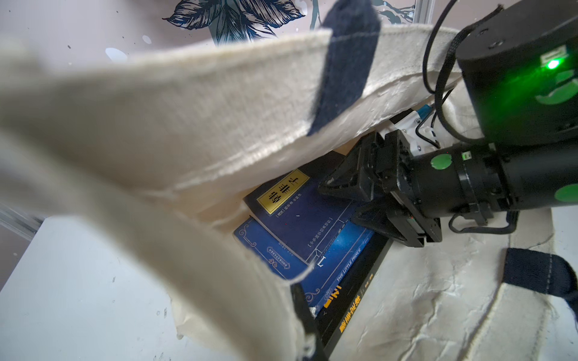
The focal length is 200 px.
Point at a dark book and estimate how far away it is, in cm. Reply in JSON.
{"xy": [336, 313], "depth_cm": 18.4}
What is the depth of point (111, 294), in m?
0.303
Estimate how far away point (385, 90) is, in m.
0.161
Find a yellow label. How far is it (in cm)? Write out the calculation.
Pixel: (284, 189)
Endpoints: (263, 207), (302, 172)
Size in pixels = sqrt((302 - 263)^2 + (207 - 172)^2) = 52 px
Real size ≈ 7.7 cm
Depth = focal length * real size / size in pixels = 200 * 7.7 / 52 = 29.6 cm
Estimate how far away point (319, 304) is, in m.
0.192
